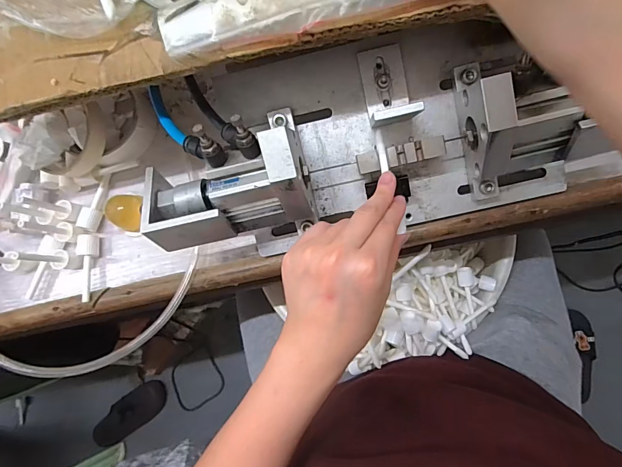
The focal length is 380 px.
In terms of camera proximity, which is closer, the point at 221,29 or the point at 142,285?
the point at 221,29

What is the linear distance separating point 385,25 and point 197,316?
99.7 cm

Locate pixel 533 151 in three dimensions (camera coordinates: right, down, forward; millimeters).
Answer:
(169, -62, 271)

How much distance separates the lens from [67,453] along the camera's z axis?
125.5 centimetres

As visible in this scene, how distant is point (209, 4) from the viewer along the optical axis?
23.9 cm

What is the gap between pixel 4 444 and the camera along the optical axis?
3.985ft

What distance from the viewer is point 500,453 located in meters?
0.229

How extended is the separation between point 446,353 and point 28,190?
1.627ft

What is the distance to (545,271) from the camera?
0.513 m

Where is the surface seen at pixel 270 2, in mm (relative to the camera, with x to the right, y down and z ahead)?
(-23, -139, 231)

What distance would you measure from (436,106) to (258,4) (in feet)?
0.534

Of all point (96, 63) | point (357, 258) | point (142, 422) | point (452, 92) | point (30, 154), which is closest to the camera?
point (357, 258)

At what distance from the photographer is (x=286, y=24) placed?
23.1 cm

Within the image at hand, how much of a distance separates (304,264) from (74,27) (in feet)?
0.732

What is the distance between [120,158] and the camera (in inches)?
15.50

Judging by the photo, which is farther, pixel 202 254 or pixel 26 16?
pixel 202 254

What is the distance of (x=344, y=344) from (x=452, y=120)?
0.207 meters

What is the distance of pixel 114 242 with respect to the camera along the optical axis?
404 millimetres

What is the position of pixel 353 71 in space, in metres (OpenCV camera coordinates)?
(0.037, -0.135, 0.314)

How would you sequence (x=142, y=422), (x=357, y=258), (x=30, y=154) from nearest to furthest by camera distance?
1. (x=357, y=258)
2. (x=30, y=154)
3. (x=142, y=422)

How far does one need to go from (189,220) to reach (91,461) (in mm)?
1053

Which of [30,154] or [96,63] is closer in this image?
[96,63]

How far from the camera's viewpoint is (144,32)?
0.259 metres
